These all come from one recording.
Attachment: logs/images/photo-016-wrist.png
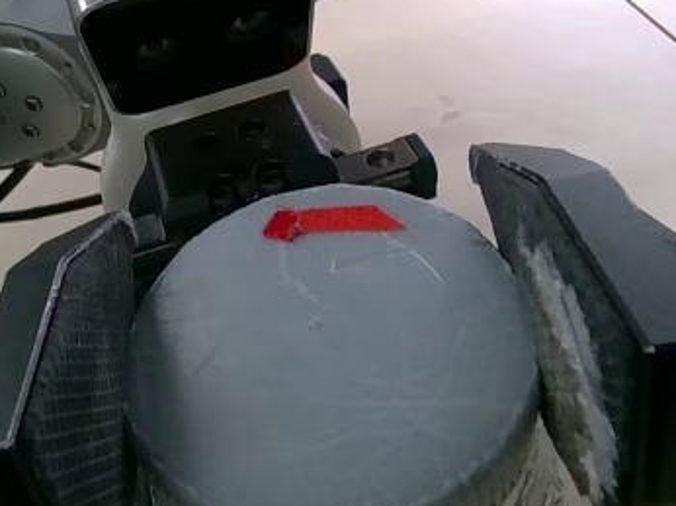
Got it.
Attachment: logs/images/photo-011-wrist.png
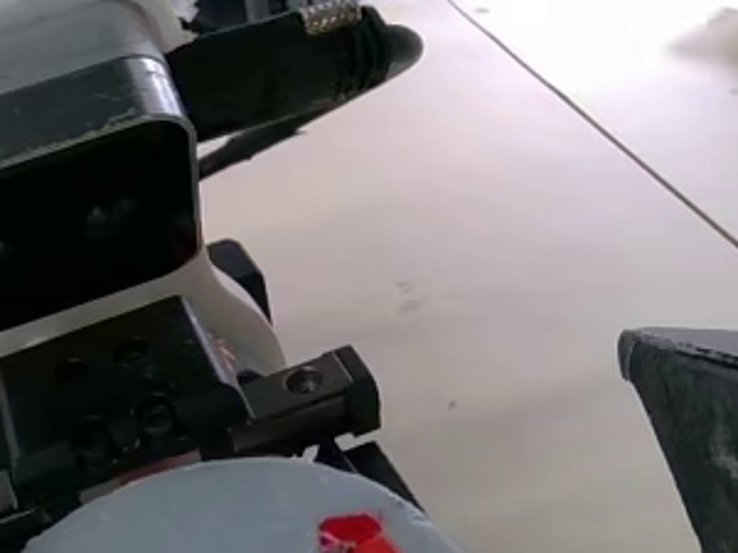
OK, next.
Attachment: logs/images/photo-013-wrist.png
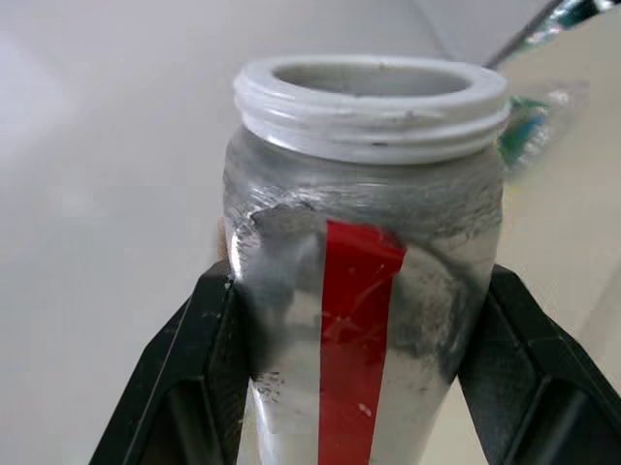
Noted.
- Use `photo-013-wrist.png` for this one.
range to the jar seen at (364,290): 60 mm
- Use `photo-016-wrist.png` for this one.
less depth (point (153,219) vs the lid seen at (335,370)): The lid seen at (335,370)
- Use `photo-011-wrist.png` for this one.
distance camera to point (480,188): 457 mm
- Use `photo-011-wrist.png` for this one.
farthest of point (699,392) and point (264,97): Point (264,97)
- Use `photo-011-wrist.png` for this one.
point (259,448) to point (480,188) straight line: 325 mm
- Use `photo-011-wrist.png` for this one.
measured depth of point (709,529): 89 mm
